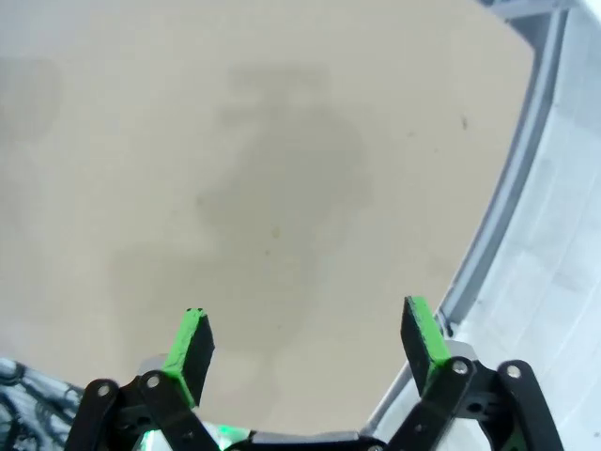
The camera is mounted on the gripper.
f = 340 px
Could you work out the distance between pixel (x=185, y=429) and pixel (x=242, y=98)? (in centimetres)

26.5 centimeters

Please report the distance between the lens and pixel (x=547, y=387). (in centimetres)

92.1 centimeters

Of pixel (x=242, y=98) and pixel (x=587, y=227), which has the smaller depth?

Pixel (x=242, y=98)

